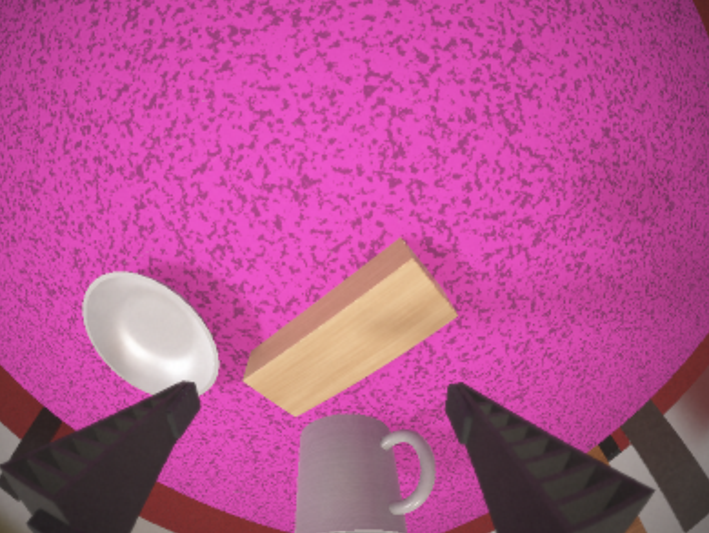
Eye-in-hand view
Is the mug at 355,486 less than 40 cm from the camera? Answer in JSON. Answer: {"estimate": true}
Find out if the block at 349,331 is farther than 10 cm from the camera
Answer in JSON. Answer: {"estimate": true}
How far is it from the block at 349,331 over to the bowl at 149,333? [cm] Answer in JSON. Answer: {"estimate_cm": 13.7}
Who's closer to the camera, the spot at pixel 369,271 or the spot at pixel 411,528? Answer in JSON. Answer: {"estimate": "spot at pixel 369,271"}
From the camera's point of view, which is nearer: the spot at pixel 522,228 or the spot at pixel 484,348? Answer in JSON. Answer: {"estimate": "spot at pixel 522,228"}
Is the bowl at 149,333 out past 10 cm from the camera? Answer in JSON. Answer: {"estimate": true}
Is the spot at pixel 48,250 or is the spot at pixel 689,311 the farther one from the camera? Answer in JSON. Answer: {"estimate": "spot at pixel 689,311"}
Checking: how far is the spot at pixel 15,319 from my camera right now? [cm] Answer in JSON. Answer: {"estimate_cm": 17.8}
